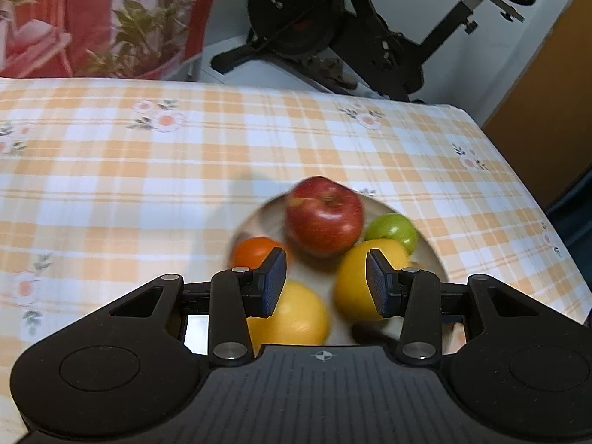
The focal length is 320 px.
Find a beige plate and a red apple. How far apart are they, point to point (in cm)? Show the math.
Beige plate: pixel (317, 274), depth ≈ 25.7 cm
Red apple: pixel (325, 215), depth ≈ 23.2 cm
Gap across the image ≈ 5.2 cm
Depth gap = 25.7 − 23.2 = 2.5 cm
Total distance = √(gap across the image² + depth gap²) = √(5.2² + 2.5²) = 5.8 cm
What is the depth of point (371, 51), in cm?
114.5
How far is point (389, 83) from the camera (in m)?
1.196
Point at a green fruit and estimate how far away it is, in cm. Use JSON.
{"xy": [396, 227], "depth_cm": 26.2}
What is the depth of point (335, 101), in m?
0.451
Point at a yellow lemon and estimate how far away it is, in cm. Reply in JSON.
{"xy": [353, 301], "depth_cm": 21.6}
